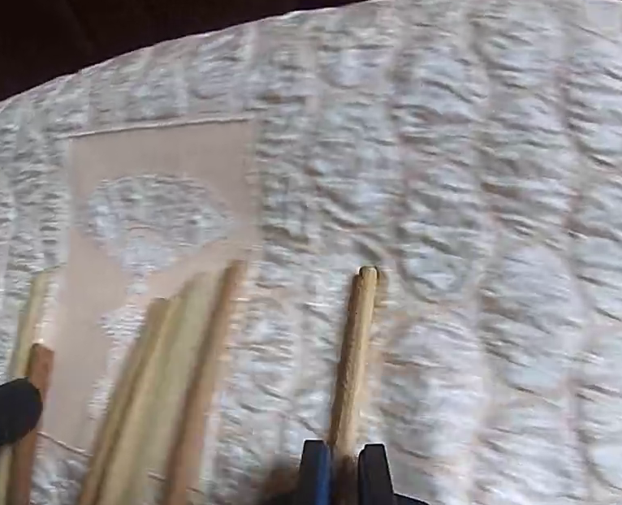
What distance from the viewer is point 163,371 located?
0.161 m

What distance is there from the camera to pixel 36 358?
0.181m

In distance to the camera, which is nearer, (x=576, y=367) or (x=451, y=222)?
(x=576, y=367)

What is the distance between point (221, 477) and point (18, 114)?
22.0 cm

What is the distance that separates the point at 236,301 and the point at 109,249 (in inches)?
2.75

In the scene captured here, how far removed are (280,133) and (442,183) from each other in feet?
0.195

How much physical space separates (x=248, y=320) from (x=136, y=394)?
4.7 centimetres

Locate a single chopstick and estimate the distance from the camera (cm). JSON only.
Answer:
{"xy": [358, 337], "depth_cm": 14.7}

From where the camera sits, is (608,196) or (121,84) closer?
(608,196)

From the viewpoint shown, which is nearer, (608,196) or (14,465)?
(608,196)

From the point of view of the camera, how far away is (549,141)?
0.141 m

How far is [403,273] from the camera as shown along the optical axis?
0.152 m

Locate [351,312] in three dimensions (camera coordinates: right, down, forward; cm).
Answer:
(1.2, 1.8, 15.2)

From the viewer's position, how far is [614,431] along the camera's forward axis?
108 millimetres

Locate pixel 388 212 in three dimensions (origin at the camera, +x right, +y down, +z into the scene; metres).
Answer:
(0.025, -0.013, 0.158)

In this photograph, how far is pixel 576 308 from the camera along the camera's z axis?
12.9 cm

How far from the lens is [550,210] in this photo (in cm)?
13.9

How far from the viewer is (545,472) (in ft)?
0.358
